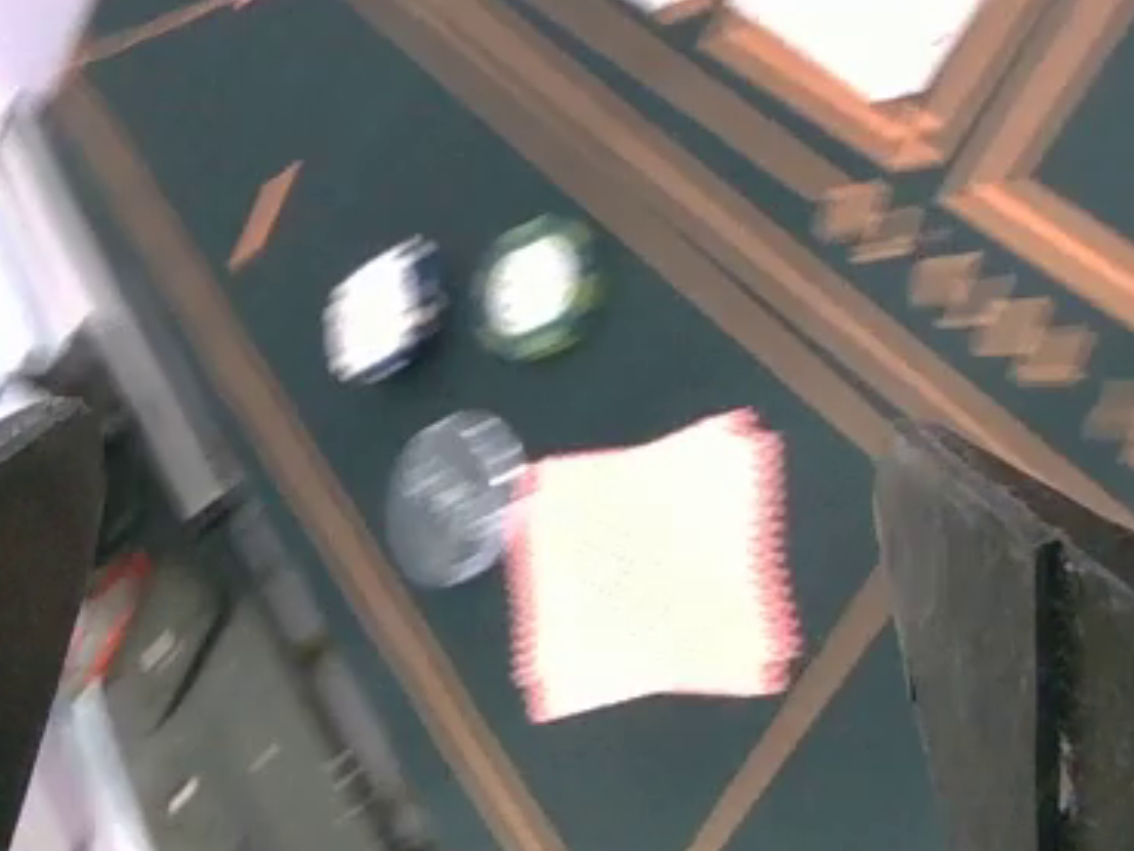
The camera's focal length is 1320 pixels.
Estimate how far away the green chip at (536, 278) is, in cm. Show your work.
True size ≈ 4.1 cm
Opposite edges: (536, 219), (536, 357)
Size in pixels = 357 - 219 = 138 px
Depth = focal length * true size / size in pixels = 1320 * 4.1 / 138 = 39.2 cm
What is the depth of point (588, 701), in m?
0.357
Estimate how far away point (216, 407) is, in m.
0.535
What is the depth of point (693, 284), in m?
0.355
